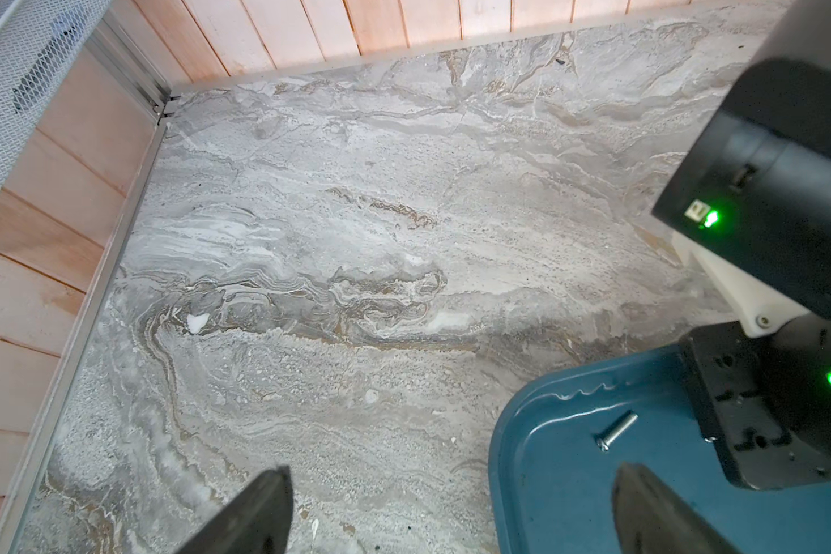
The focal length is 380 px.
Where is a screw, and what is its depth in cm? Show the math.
Location: (611, 434)
Edges: (598, 447), (631, 412)
Apparent size = √((631 - 598)² + (447 - 412)²) = 48 px
Real size ≈ 3.3 cm
Distance = focal length · real size / apparent size = 380 · 3.3 / 48 = 26.1 cm
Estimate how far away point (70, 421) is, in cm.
31.2
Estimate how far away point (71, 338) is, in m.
0.395
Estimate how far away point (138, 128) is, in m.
0.494
